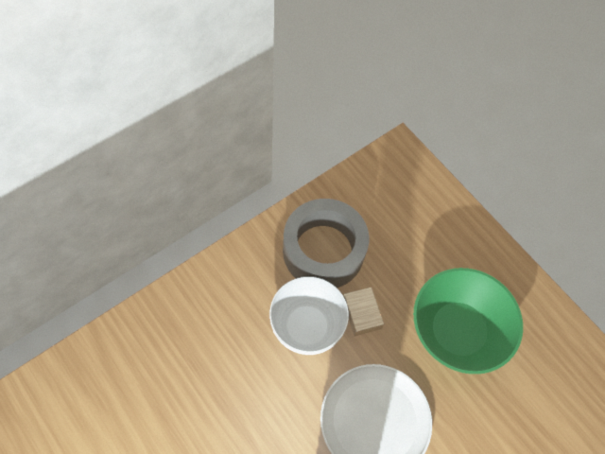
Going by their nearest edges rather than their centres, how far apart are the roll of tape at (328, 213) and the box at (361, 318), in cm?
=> 1.7 cm
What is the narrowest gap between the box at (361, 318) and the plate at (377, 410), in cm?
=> 4.1 cm
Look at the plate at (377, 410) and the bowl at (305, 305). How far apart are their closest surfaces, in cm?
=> 3.6 cm
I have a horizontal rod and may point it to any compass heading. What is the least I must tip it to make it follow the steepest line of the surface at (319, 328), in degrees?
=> 0 deg
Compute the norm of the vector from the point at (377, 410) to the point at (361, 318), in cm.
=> 11.3 cm
